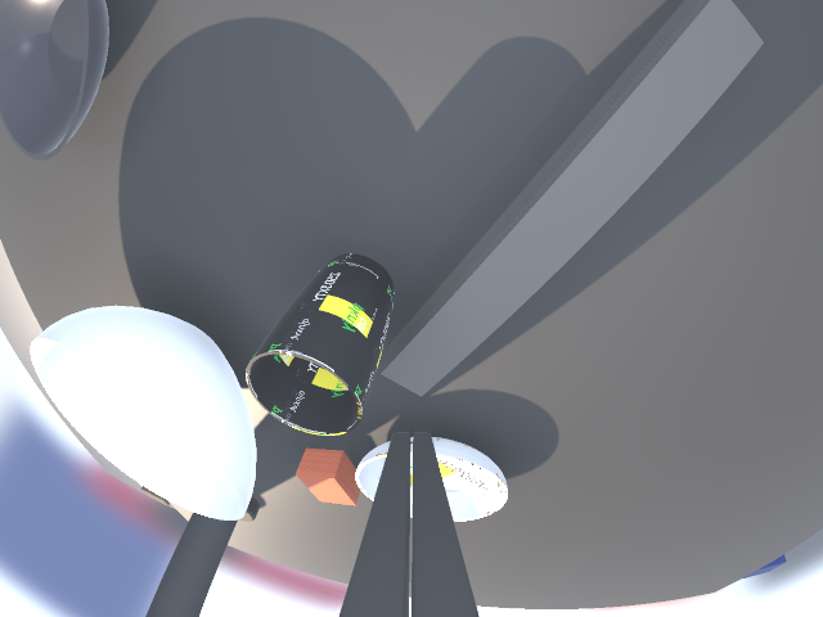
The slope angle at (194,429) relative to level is 87 degrees.
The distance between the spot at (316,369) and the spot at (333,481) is 13.7 centimeters.
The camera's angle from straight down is 38 degrees.
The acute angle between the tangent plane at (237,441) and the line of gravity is 14 degrees.
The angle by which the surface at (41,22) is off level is 38 degrees.
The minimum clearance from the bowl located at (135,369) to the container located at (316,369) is 4.3 centimeters.
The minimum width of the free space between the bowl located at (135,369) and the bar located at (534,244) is 7.9 centimeters.
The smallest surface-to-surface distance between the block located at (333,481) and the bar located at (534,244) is 12.1 centimeters.
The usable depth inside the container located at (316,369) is 6.5 centimeters.
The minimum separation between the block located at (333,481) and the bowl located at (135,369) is 4.6 centimeters.
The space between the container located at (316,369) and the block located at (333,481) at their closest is 13.0 centimeters.
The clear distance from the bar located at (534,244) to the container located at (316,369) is 0.9 centimeters.
